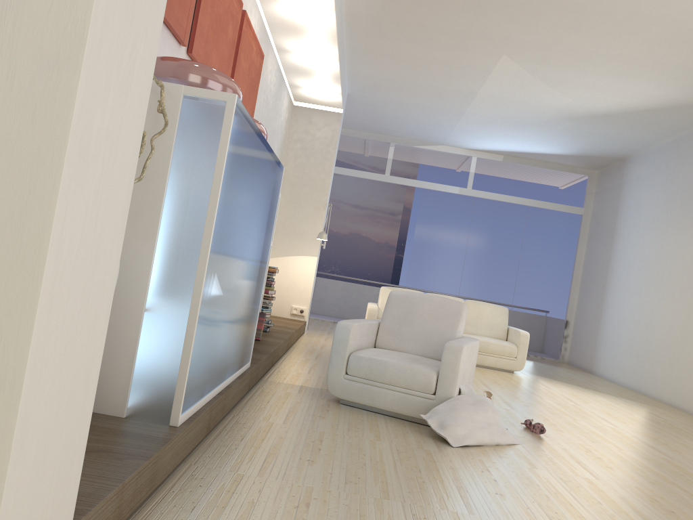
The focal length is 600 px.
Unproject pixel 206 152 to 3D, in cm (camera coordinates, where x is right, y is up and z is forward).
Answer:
(-58, 45, 249)

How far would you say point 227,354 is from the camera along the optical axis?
326cm

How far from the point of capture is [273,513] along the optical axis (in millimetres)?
2169

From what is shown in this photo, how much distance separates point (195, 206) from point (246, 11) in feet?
10.1

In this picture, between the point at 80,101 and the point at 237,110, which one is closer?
the point at 80,101

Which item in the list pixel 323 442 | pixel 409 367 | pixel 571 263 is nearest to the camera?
pixel 323 442

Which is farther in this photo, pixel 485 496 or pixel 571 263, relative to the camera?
pixel 571 263

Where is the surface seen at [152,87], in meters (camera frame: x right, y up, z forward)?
(-0.81, 0.72, 2.50)

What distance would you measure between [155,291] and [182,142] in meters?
0.63

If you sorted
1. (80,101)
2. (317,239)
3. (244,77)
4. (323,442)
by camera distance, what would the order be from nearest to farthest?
(80,101)
(323,442)
(244,77)
(317,239)

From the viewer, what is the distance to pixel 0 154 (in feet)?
3.79

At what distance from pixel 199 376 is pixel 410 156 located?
10023 mm

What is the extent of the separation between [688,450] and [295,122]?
6.23 meters

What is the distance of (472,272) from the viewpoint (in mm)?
11086

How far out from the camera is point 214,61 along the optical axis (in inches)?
170

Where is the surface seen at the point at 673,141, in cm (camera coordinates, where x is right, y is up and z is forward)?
(458, 166, 842)

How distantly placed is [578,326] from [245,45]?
811 cm

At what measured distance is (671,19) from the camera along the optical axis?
5261mm

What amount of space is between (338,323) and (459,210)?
731cm

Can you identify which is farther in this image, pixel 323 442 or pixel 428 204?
pixel 428 204

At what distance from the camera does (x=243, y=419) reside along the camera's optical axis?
3.37 m

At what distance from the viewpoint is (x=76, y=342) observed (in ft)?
4.38

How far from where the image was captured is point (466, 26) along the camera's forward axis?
6.06 m
